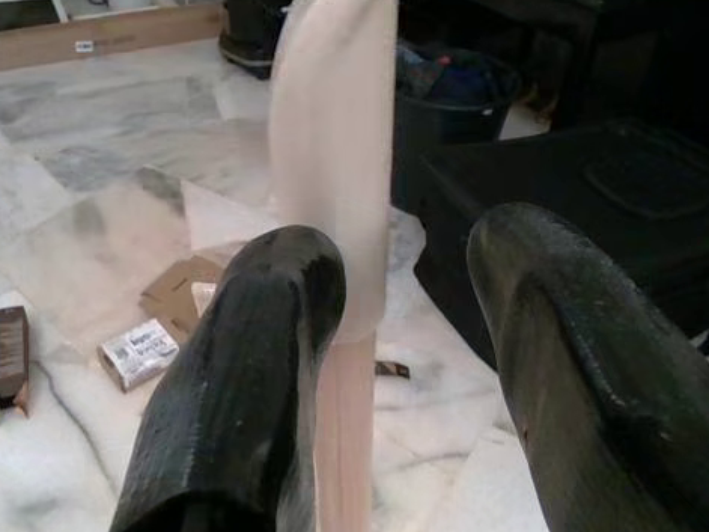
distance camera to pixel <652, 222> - 90.2 cm.
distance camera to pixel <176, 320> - 101.0 cm.
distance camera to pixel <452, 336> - 102.5 cm.
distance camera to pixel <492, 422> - 90.1 cm.
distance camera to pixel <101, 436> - 85.4 cm.
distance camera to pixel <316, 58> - 8.9 cm.
